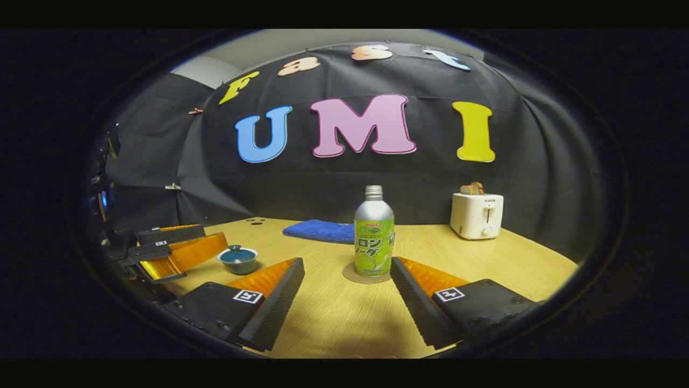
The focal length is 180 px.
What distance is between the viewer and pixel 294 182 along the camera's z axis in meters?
0.674

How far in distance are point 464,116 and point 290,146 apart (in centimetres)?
68.9

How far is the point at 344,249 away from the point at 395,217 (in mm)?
289

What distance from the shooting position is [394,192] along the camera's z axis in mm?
599

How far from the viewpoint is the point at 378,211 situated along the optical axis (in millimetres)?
252

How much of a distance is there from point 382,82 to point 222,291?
724 mm

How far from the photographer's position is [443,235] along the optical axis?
47.6cm

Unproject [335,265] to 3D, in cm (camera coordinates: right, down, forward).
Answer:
(-2.2, 16.0, 34.1)

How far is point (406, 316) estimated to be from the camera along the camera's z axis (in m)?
0.165

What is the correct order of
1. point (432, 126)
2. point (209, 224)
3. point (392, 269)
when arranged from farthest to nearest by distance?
point (209, 224) > point (432, 126) > point (392, 269)

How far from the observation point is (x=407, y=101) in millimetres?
483

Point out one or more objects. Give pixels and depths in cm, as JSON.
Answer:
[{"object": "white toaster", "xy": [477, 215], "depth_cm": 36.5}, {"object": "teacup", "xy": [237, 258], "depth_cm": 25.5}, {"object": "round cork coaster", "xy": [367, 279], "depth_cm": 27.3}]

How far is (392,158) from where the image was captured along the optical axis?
0.560 meters

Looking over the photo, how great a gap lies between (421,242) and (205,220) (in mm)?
936

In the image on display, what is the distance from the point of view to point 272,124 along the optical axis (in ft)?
1.945

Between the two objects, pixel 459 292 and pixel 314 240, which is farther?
pixel 314 240

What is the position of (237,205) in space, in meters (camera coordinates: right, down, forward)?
(-0.554, 0.032, 0.744)

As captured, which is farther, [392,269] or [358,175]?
[358,175]
